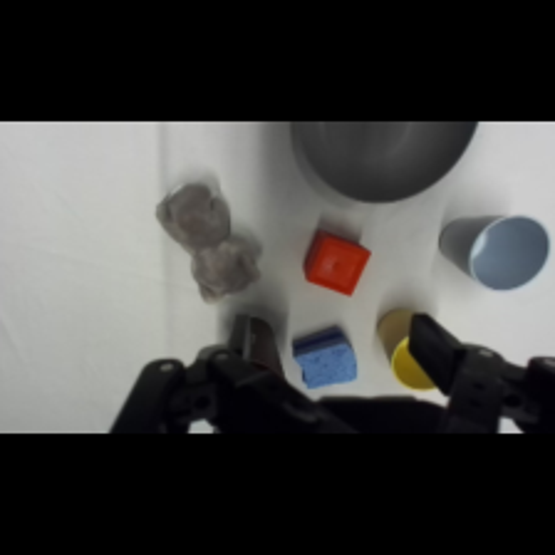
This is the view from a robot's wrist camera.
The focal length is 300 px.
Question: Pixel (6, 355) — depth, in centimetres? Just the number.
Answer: 42.5

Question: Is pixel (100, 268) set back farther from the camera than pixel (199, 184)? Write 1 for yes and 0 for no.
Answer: 1

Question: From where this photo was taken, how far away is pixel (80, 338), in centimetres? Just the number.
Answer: 41.7

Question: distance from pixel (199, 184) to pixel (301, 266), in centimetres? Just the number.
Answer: 15.7

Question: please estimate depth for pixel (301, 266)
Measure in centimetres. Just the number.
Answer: 38.7

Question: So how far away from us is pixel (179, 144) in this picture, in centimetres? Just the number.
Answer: 34.7

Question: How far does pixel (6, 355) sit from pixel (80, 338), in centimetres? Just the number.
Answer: 11.4

